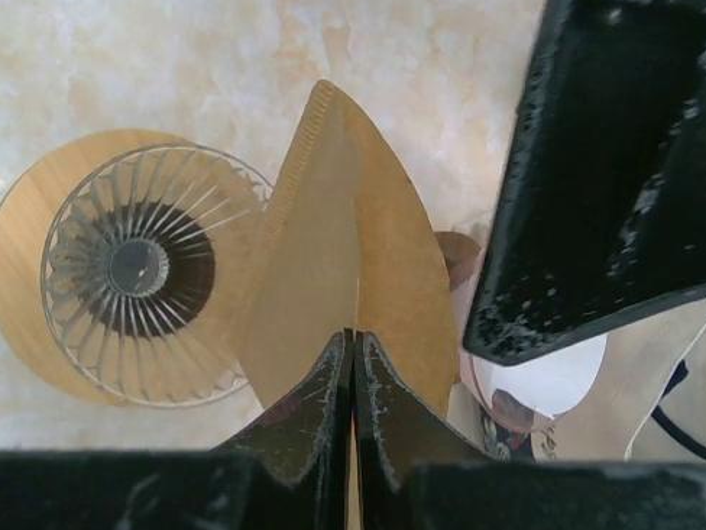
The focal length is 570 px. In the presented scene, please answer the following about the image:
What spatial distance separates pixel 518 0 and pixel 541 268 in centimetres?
58.0

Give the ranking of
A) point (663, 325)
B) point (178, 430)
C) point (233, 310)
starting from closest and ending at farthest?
point (233, 310) < point (663, 325) < point (178, 430)

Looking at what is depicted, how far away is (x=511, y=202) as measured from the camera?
10.3 cm

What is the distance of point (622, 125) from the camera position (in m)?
0.09

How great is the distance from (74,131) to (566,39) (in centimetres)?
34.5

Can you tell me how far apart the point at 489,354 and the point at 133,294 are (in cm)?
18.7

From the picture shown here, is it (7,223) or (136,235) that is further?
(136,235)

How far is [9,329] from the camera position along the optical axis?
21.9 cm

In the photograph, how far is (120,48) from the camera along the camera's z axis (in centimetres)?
37.0

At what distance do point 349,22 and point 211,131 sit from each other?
15.7cm

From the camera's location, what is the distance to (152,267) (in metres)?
0.26

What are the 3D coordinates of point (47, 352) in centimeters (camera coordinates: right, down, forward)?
(-11.9, 3.4, 22.3)

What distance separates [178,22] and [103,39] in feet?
0.17

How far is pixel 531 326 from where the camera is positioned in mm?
116

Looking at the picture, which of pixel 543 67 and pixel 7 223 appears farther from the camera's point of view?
pixel 7 223

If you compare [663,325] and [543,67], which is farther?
[663,325]

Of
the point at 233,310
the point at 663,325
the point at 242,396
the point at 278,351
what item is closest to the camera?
the point at 278,351

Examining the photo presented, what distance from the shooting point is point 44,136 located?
0.35 metres

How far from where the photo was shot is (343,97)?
16.6 centimetres

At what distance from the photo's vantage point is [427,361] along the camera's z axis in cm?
15.7

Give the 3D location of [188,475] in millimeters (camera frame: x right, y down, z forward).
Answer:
(-10, 13, 34)

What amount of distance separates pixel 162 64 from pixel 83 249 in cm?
20.2

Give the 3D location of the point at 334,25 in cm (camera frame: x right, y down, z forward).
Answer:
(-1.5, -19.5, 46.4)
